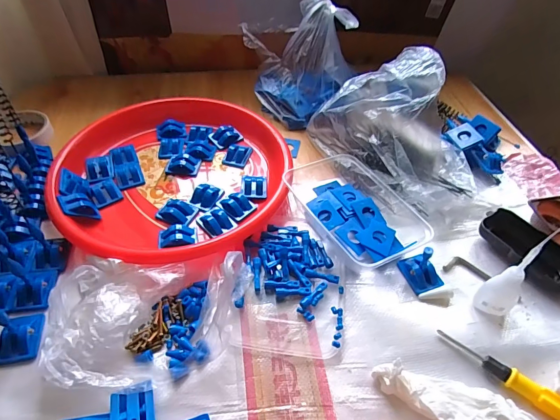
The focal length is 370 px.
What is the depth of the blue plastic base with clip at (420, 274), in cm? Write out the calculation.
Edge pixels: (414, 256), (431, 290)
Physical size ≈ 4.1 cm
Apparent size = √((431 − 414)² + (290 − 256)²) = 38 px
Distance = focal length × physical size / apparent size = 370 × 4.1 / 38 = 39.9 cm
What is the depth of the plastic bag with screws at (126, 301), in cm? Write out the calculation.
Edge pixels: (44, 325), (232, 320)
Physical size ≈ 17.6 cm
Apparent size = √((232 − 44)² + (325 − 320)²) = 188 px
Distance = focal length × physical size / apparent size = 370 × 17.6 / 188 = 34.6 cm
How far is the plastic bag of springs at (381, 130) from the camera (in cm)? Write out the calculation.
Edge pixels: (404, 49), (446, 211)
Physical size ≈ 22.3 cm
Apparent size = √((446 − 404)² + (211 − 49)²) = 167 px
Distance = focal length × physical size / apparent size = 370 × 22.3 / 167 = 49.4 cm
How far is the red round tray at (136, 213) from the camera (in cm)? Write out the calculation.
Edge pixels: (44, 196), (292, 166)
Physical size ≈ 32.7 cm
Apparent size = √((292 − 44)² + (196 − 166)²) = 250 px
Distance = focal length × physical size / apparent size = 370 × 32.7 / 250 = 48.4 cm
